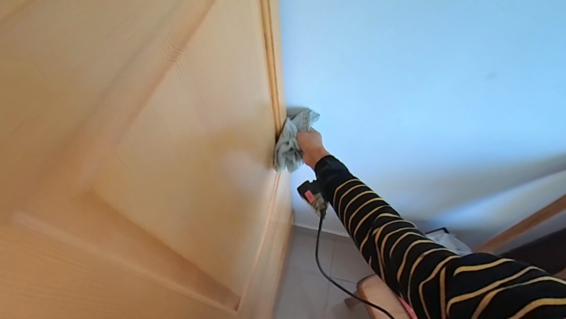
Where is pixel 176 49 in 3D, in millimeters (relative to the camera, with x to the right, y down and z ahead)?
(-84, -86, 218)

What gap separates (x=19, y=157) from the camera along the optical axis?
0.118m

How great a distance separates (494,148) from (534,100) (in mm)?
236

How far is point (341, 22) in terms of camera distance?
0.705 m

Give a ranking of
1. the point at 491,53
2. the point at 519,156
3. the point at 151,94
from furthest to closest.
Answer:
the point at 519,156 → the point at 491,53 → the point at 151,94

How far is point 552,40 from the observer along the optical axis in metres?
0.342

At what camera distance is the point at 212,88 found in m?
0.289

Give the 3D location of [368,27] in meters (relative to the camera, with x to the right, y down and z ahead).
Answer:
(0.212, -0.327, 0.692)

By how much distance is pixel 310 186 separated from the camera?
1.750ft

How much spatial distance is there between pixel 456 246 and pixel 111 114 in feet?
3.526

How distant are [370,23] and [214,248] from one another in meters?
0.619

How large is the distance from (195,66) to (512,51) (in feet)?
1.496

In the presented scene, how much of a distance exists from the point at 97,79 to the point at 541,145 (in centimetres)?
84.8

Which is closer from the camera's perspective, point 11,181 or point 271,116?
point 11,181

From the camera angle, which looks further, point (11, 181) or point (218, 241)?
point (218, 241)

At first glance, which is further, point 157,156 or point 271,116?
point 271,116

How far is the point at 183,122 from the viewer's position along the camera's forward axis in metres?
0.241

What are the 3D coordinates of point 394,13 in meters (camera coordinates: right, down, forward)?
(0.241, -0.314, 0.598)

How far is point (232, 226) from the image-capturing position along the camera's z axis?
17.01 inches

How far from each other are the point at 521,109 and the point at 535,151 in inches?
7.47

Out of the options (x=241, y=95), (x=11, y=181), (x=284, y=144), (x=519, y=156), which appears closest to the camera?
(x=11, y=181)

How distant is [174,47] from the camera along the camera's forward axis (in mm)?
216

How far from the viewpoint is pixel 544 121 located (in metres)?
0.559
